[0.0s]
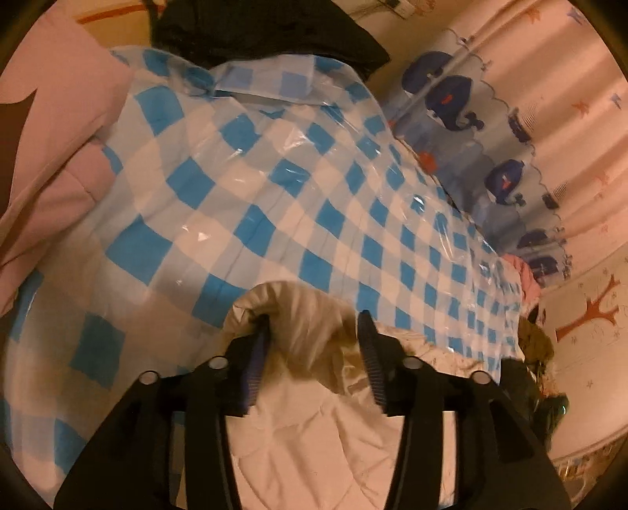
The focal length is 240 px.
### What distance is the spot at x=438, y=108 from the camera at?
65.0 cm.

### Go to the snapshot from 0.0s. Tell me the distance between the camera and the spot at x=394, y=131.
74.0 cm.

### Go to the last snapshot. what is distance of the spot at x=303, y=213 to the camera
37.8 cm.

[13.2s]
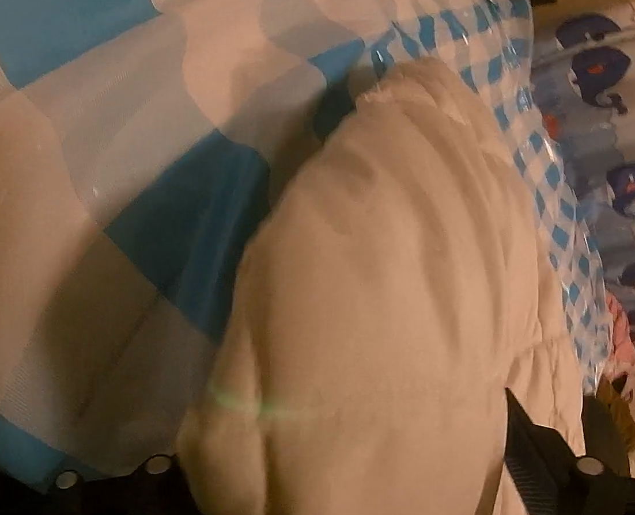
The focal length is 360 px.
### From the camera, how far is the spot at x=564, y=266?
71.0 cm.

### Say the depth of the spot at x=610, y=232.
98.2 cm.

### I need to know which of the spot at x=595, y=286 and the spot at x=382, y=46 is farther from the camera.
The spot at x=595, y=286.

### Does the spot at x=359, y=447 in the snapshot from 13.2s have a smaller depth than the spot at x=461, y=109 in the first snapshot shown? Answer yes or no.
Yes.

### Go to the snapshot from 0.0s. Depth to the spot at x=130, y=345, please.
14.9 cm.

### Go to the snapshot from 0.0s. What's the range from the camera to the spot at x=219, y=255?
26.3 cm.

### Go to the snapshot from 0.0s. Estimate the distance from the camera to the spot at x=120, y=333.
14.6 cm.

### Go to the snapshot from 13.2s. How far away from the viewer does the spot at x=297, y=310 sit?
7.1 cm.

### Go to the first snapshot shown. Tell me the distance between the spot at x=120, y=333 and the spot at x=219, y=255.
14.4 cm.

